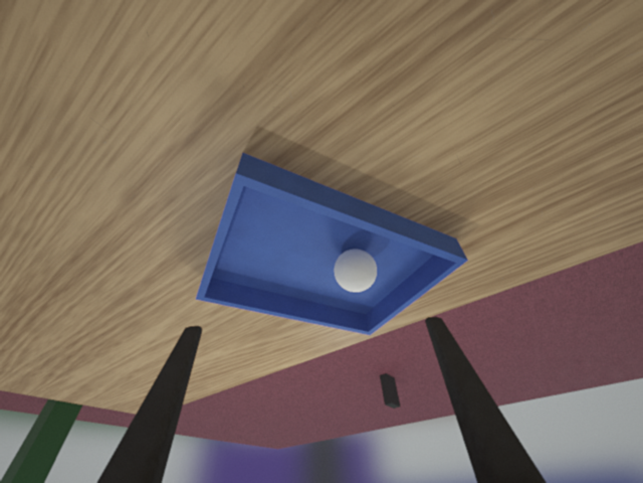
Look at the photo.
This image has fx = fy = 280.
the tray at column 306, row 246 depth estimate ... 26 centimeters
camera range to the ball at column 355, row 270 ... 24 centimeters
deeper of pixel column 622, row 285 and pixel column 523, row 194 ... pixel column 622, row 285
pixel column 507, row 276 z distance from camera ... 32 centimeters
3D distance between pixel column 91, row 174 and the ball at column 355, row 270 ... 21 centimeters
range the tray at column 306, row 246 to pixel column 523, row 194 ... 19 centimeters
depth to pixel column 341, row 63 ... 16 centimeters
